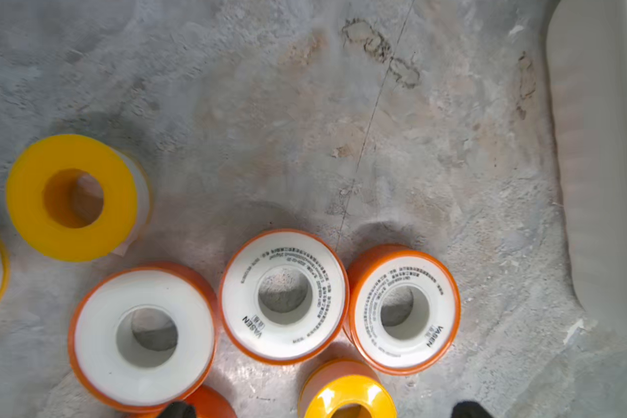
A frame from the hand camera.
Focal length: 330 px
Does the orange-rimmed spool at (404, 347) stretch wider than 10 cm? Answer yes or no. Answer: no
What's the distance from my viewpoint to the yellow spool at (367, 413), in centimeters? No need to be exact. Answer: roughly 21 cm
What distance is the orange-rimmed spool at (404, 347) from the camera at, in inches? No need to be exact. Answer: roughly 8 in
